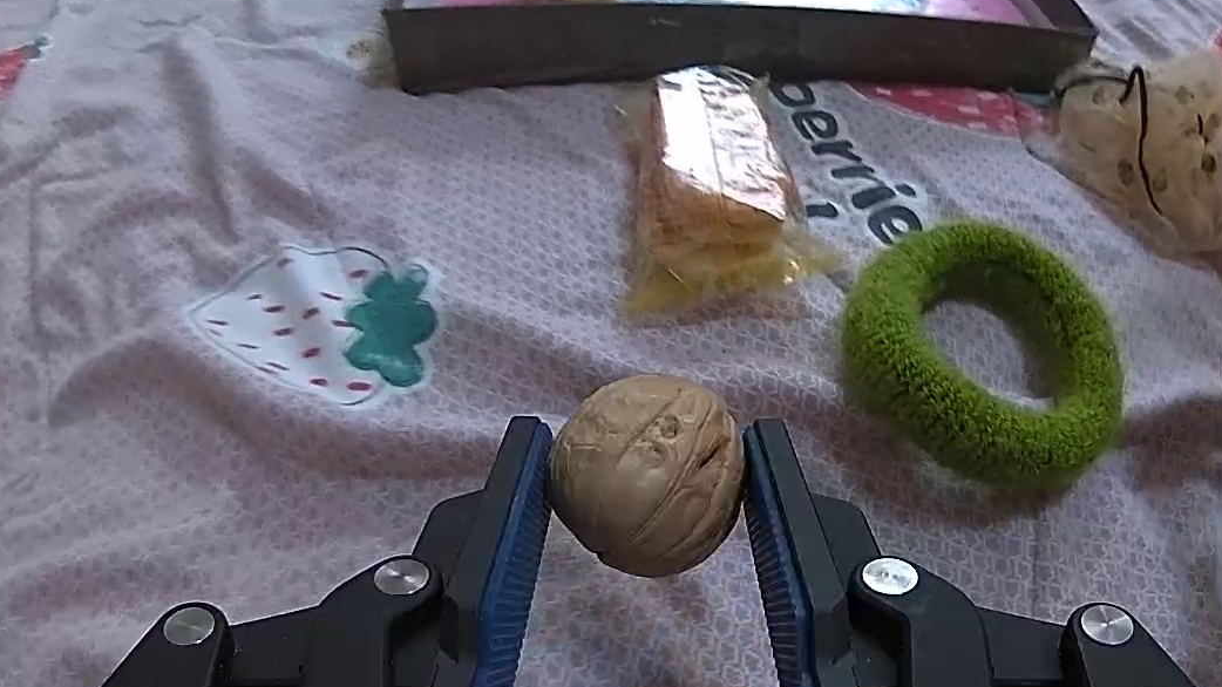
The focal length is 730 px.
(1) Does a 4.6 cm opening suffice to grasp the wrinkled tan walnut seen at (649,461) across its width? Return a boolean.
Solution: true
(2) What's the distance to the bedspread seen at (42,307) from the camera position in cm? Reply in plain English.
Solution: By my estimate, the bedspread seen at (42,307) is 17.1 cm from the camera.
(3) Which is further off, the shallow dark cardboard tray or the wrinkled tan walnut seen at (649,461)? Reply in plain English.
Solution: Looking at the shallow dark cardboard tray and the wrinkled tan walnut seen at (649,461), the one further back is the shallow dark cardboard tray.
